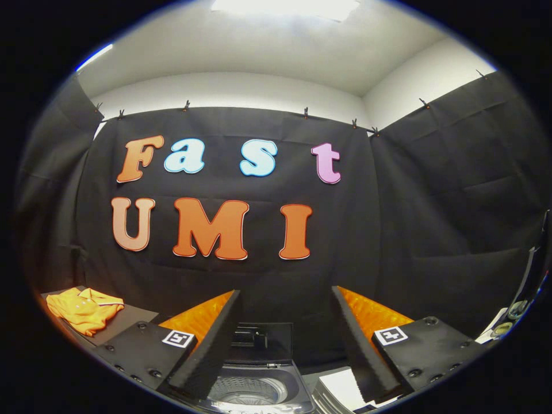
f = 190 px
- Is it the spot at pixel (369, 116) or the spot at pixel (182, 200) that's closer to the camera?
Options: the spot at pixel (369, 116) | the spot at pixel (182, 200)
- the spot at pixel (182, 200)
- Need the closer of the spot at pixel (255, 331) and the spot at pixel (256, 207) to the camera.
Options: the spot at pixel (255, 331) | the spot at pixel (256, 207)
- the spot at pixel (255, 331)
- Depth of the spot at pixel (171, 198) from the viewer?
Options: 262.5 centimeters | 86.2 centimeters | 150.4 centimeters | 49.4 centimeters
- 86.2 centimeters
